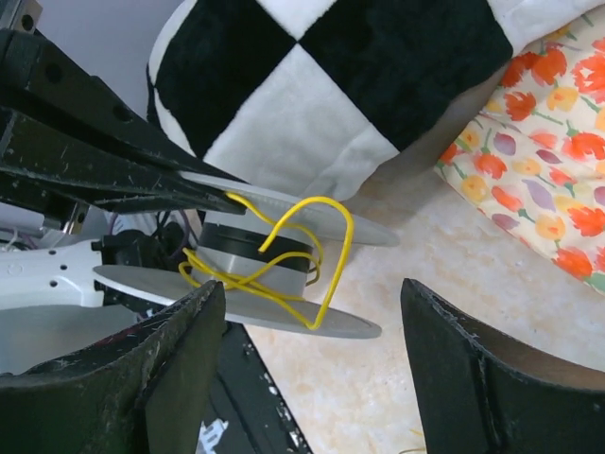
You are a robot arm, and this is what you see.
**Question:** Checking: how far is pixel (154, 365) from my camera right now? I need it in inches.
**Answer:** Around 3.4 inches.

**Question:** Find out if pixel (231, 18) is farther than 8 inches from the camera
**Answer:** Yes

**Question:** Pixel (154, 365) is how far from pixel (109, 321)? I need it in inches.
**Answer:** The distance is about 25.4 inches.

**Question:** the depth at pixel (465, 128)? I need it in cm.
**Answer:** Somewhere near 43.7 centimeters.

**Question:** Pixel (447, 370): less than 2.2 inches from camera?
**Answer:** No

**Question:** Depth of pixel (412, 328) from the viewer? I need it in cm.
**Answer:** 12.9 centimeters.

